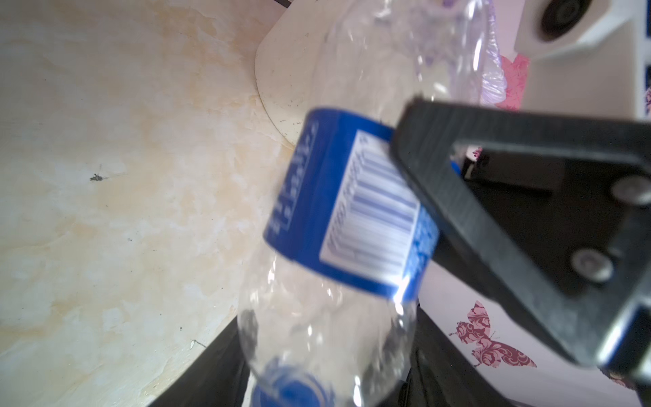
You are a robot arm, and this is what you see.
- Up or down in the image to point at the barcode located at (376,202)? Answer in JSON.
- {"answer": "up"}
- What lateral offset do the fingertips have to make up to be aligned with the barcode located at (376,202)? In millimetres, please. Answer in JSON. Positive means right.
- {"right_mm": 13}
